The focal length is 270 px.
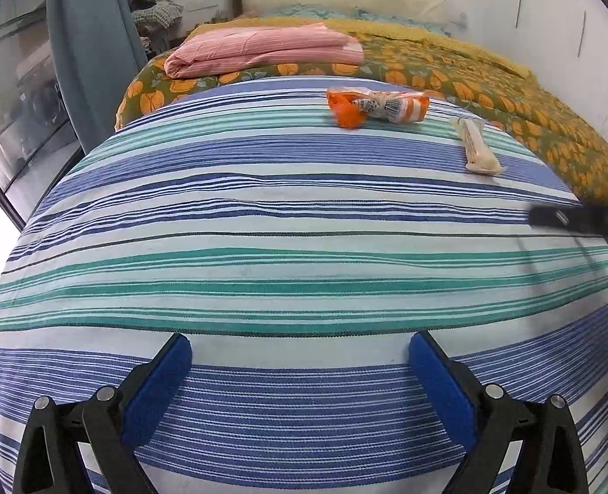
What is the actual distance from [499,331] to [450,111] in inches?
12.86

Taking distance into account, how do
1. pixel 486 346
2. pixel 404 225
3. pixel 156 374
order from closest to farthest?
1. pixel 156 374
2. pixel 486 346
3. pixel 404 225

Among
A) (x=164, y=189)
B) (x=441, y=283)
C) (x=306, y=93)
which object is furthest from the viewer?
(x=306, y=93)

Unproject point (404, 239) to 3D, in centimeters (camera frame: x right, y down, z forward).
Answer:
(5.9, -0.5, 15.0)

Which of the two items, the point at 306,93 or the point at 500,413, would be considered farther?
the point at 306,93

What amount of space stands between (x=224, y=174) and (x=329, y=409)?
0.555 feet

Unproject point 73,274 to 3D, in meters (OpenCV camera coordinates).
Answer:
(-0.158, 0.016, 0.132)

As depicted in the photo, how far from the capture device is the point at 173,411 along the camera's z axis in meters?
0.089

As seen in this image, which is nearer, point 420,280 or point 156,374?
point 156,374

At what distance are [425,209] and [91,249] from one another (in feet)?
0.771

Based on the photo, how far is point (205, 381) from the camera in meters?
0.099

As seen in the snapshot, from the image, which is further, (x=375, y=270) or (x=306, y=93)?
(x=306, y=93)

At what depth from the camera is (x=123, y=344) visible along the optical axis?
0.348ft

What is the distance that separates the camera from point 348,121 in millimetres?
233

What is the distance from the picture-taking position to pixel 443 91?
1.253ft

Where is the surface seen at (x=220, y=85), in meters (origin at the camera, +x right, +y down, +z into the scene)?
(-0.133, -0.265, 0.361)

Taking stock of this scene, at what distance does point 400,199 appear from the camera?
0.173 metres

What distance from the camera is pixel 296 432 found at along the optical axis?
87 millimetres

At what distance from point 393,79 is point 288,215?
0.386 meters

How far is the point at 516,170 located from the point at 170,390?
1.157 feet

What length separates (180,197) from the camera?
0.174 metres

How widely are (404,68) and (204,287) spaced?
490 millimetres

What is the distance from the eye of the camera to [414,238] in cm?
15.1
